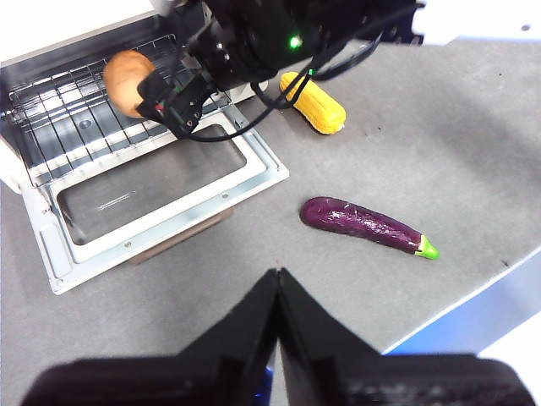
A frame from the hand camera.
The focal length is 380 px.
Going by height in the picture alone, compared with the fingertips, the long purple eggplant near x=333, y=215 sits higher.
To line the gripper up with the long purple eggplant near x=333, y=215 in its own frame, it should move 6.8 cm to the right and 10.5 cm down.
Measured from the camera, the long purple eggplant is 46.5 cm away.
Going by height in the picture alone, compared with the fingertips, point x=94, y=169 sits higher.
